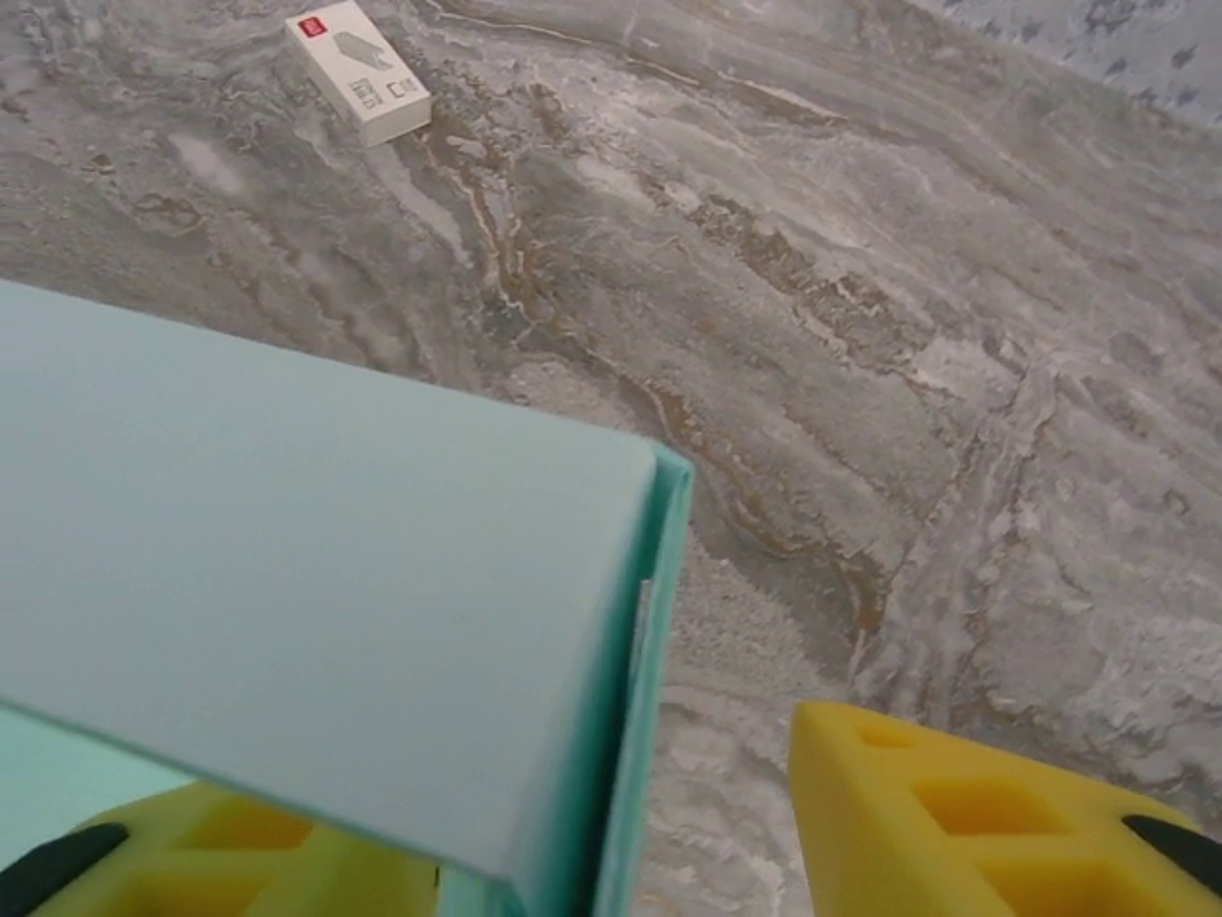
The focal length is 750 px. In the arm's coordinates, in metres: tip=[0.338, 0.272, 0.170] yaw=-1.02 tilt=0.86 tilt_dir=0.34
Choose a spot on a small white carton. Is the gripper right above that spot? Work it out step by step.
Small white carton: at (350, 58)
Where the gripper would land: (504, 760)
Offset right in the picture: about -0.072 m
Offset up in the picture: about 0.252 m
Picture right, in the arm's axes = (cos(yaw), sin(yaw)) = (cos(-1.02), sin(-1.02)) = (0.523, -0.852)
Picture up, in the arm's axes = (-sin(yaw), cos(yaw)) = (0.852, 0.523)
Move = offset right * picture right + offset up * picture up = -0.072 * (0.523, -0.852) + 0.252 * (0.852, 0.523) = (0.177, 0.193) m
Target = tip + move = (0.338, 0.272) + (0.177, 0.193) = (0.515, 0.465) m
Distance to move = sqrt(0.177^2 + 0.193^2) = 0.262 m
Lined up (within 0.02 m)? 0.262 >= 0.02, so no
